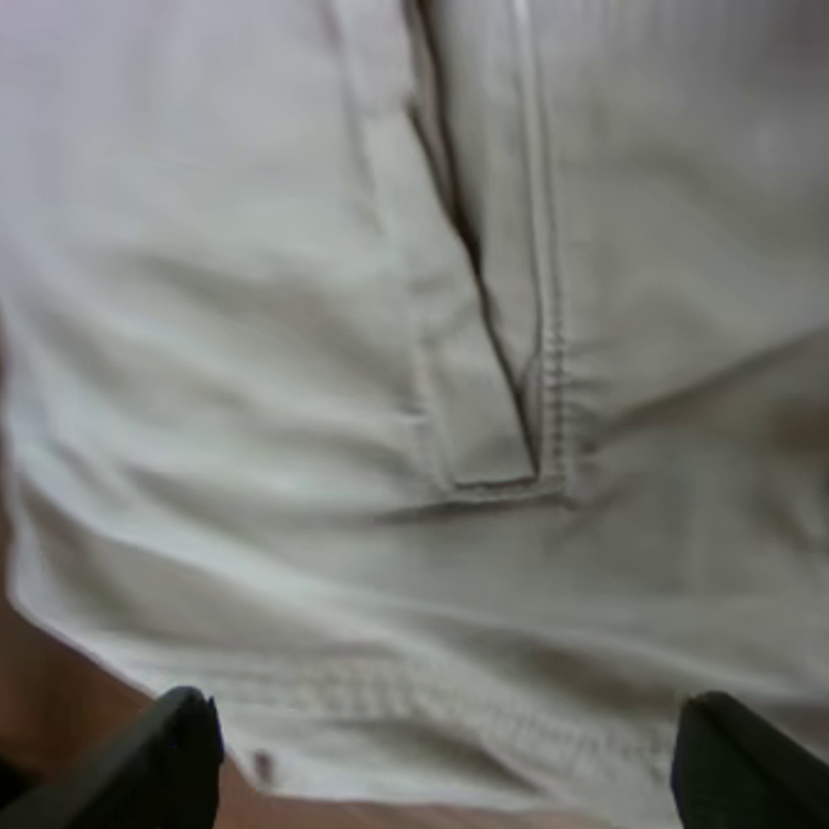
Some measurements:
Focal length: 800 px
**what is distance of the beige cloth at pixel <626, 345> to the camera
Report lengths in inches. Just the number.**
6.5

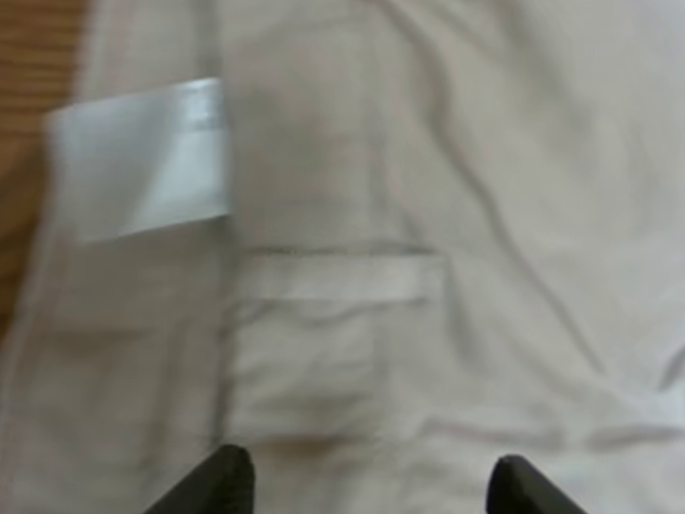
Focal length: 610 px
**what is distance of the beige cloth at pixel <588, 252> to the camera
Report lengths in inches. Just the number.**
7.5

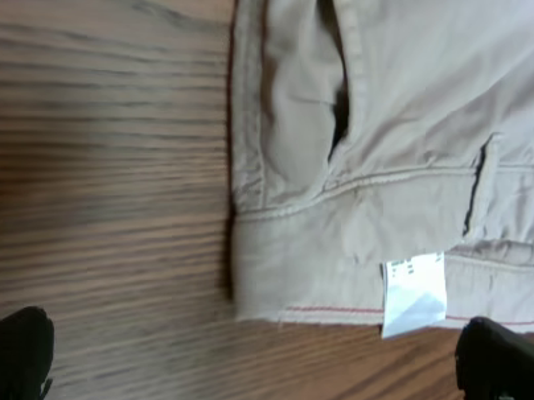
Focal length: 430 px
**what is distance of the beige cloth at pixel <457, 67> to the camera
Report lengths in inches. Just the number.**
8.2

